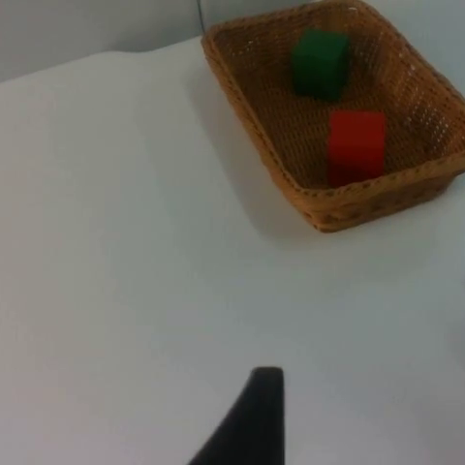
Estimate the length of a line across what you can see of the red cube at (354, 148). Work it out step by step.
Actual size ≈ 4.7 cm
Edge pixels: (328, 148), (384, 148)
Apparent size = 384 - 328 = 56 px
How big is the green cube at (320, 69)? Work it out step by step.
Actual size ≈ 6.8 cm
Edge pixels: (320, 30), (320, 98)
Apparent size = 98 - 30 = 68 px
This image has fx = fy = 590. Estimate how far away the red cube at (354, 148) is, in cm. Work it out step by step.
Depth = focal length × actual size / apparent size = 590 × 4.7 / 56 = 49.5 cm
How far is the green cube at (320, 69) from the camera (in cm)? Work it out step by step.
Depth = focal length × actual size / apparent size = 590 × 6.8 / 68 = 59.0 cm
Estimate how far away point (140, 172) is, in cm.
57.7
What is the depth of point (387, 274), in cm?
49.5
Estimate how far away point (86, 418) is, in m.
0.415
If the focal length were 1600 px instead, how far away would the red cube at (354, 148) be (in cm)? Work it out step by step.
Depth = focal length × actual size / apparent size = 1600 × 4.7 / 56 = 134.3 cm
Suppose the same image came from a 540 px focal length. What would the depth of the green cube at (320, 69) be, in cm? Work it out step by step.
Depth = focal length × actual size / apparent size = 540 × 6.8 / 68 = 54.0 cm
